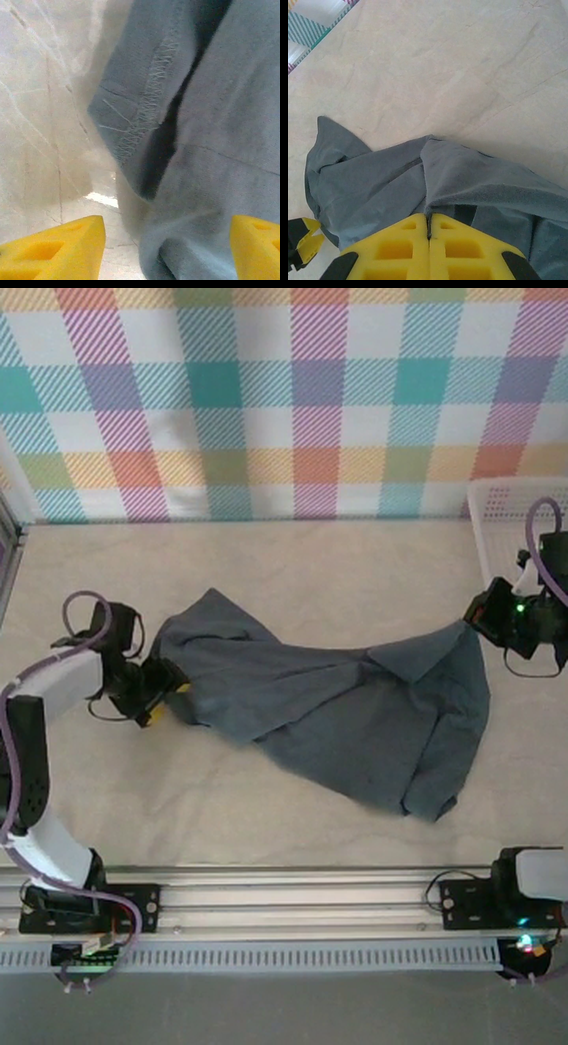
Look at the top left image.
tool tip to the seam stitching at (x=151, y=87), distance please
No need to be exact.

6 cm

